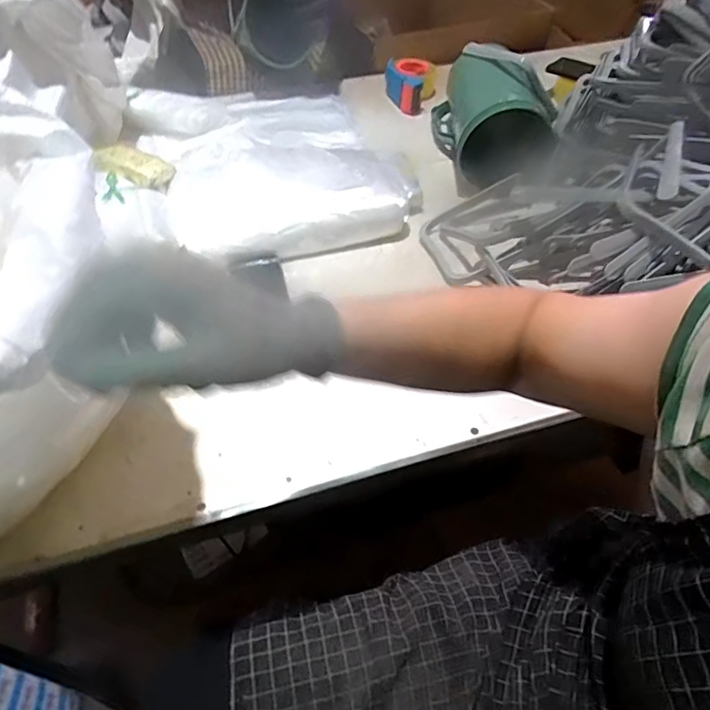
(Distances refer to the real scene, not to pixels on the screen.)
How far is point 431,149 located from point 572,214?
1.283 ft

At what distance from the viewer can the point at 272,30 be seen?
1079 mm

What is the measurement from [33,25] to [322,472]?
799 mm

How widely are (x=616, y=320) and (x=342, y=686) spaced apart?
1.158ft

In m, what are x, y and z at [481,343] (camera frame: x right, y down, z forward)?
(0.100, -0.009, 0.403)

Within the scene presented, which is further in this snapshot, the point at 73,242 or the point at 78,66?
the point at 78,66

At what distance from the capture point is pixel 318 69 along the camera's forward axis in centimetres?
117.8

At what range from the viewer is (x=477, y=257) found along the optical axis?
76.7 cm

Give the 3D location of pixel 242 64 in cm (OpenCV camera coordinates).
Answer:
(-25.9, -67.1, 117.0)

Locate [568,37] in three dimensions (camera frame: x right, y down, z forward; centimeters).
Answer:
(79.1, -117.5, 187.9)

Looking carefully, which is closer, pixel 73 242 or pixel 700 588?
pixel 700 588

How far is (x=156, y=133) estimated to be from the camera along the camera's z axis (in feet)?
3.339

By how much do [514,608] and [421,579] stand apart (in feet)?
0.297

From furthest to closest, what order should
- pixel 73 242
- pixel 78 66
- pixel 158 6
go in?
pixel 158 6 > pixel 78 66 > pixel 73 242

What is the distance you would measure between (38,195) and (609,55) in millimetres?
882

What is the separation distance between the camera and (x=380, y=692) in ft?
1.352

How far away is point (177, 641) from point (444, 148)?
3.550 feet

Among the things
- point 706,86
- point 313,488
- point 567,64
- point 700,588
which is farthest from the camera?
point 567,64

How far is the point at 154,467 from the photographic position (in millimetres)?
568

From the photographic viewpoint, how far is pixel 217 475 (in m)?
0.569

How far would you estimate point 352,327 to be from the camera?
368 millimetres

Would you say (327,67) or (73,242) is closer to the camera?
(73,242)

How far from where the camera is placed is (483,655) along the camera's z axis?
0.432 meters
